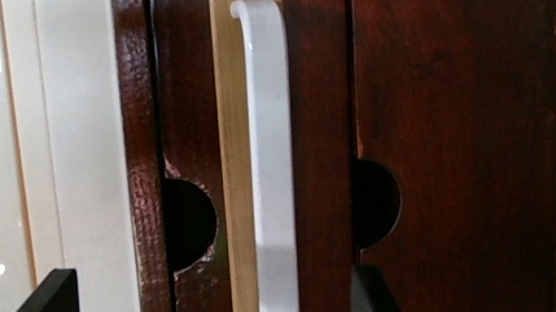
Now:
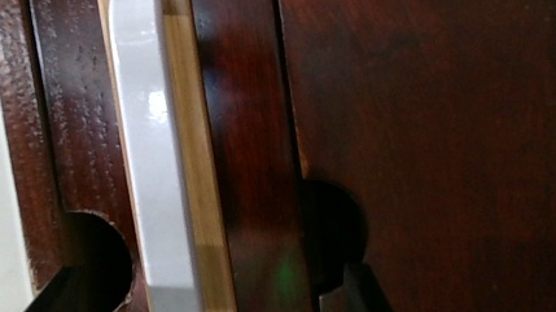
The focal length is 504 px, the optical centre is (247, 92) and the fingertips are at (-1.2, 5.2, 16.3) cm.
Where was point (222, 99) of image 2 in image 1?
[299, 92]
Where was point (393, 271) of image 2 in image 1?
[416, 233]
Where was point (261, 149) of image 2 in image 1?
[326, 134]
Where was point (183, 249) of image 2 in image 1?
[288, 214]
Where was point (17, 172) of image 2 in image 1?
[129, 144]
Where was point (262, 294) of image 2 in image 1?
[316, 249]
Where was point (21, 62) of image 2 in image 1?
[140, 52]
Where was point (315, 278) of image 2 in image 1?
[356, 236]
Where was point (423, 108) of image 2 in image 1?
[450, 108]
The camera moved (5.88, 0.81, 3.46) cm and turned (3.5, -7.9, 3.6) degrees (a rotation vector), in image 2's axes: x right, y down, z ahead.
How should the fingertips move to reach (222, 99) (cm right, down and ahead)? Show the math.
In image 1: (299, 92)
Lens distortion: small
Without the rotation = (299, 92) rotated by (-3.5, 7.9, -3.6) degrees = (372, 118)
Parallax in x = 372 - 222 = 150 px
Pixels from centre = 372 - 247 = 125 px
Depth = (focal length * move right - pixels from centre * move ahead) / parallax = (504 * 5.88 - 125 * 3.46) / 150 = (2963.52 - 432.5) / 150 = 2531.02 / 150 = 16.9 cm
Right of the camera = (x - centre x) * depth / focal length = (222 - 247) * 16.9 / 504 = -0.8 cm
Down from the camera = (y - centre y) * depth / focal length = (99 - 92) * 16.9 / 504 = 0.2 cm
From the fingertips = (right, down, depth) - fingertips = (-0.8, 0.2, 16.9) - (-1.2, 5.2, 16.3) = (0.4, -5.0, 0.6) cm
Between the fingers? no
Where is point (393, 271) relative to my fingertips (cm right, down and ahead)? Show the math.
In image 1: (416, 233)
Lens distortion: small
Without the rotation = (416, 233) rotated by (-3.5, 7.9, -3.6) degrees = (512, 262)
Parallax in x = 512 - 393 = 119 px
Pixels from centre = 512 - 247 = 265 px
Depth = (focal length * move right - pixels from centre * move ahead) / parallax = (504 * 5.88 - 265 * 3.46) / 119 = (2963.52 - 916.9) / 119 = 2046.62 / 119 = 17.2 cm
Right of the camera = (x - centre x) * depth / focal length = (393 - 247) * 17.2 / 504 = 5.0 cm
Down from the camera = (y - centre y) * depth / focal length = (271 - 92) * 17.2 / 504 = 6.1 cm
From the fingertips = (right, down, depth) - fingertips = (5.0, 6.1, 17.2) - (-1.2, 5.2, 16.3) = (6.2, 0.9, 0.9) cm
Between the fingers? no
